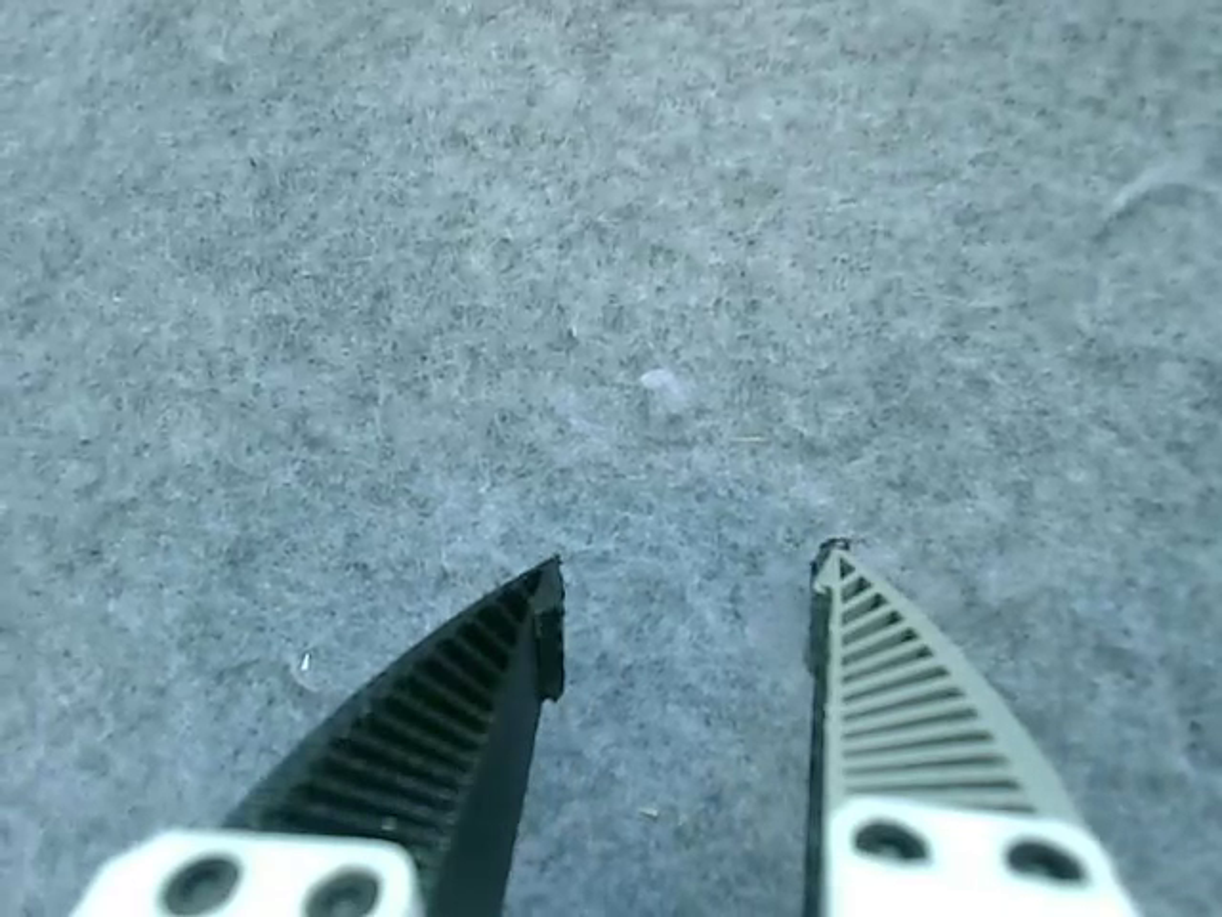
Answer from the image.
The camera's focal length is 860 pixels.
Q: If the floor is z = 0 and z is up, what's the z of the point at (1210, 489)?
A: 0 mm
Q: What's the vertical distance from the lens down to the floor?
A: 147 mm
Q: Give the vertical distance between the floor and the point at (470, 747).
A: 54 mm
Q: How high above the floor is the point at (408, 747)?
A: 57 mm
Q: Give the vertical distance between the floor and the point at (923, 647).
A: 35 mm
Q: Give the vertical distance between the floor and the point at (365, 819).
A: 67 mm
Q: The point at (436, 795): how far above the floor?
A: 61 mm
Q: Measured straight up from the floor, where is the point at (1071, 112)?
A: 0 mm
